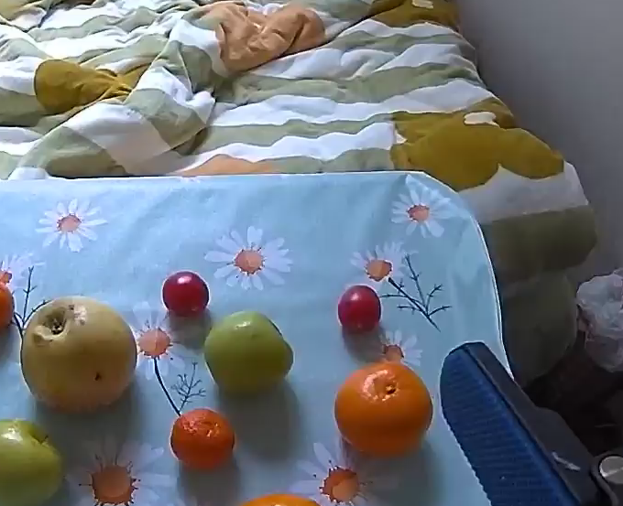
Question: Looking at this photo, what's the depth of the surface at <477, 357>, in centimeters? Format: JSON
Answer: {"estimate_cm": 11.2}

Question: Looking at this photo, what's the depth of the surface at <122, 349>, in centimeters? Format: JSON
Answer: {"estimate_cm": 31.3}

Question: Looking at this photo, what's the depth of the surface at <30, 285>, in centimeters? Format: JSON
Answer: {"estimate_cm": 37.7}

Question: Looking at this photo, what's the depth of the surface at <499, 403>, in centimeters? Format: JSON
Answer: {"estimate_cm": 9.8}

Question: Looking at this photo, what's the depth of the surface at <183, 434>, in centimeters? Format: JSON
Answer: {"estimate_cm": 30.1}

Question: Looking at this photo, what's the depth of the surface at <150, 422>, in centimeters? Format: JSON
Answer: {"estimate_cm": 32.9}

